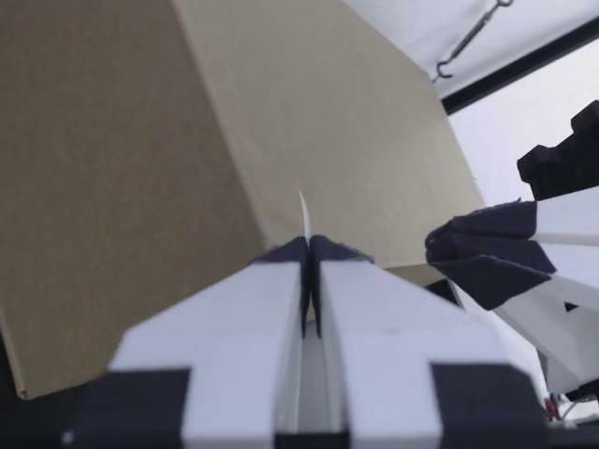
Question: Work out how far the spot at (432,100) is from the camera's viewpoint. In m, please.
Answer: around 0.514 m

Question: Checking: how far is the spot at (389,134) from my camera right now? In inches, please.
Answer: around 13.3 in

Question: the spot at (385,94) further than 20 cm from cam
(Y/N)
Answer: Y

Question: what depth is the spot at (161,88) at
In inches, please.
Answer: around 7.3 in

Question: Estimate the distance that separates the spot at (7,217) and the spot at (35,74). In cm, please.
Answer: around 5.4 cm

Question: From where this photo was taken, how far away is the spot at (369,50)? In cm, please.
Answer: around 38.1 cm

